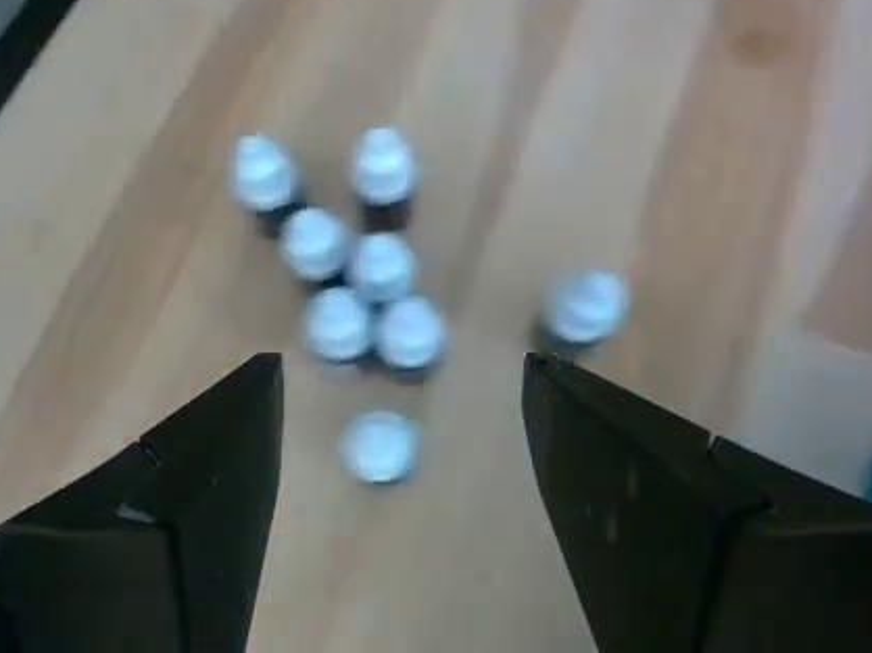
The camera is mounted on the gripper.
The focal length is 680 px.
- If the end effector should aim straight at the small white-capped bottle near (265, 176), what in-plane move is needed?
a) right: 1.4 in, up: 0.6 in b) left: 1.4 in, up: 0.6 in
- b
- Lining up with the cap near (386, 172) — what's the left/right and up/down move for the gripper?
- Left: 0.0 in, up: 0.6 in
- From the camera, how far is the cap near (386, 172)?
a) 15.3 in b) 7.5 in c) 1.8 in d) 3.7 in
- b
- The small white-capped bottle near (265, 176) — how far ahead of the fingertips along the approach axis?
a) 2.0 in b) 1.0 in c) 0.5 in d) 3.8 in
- d
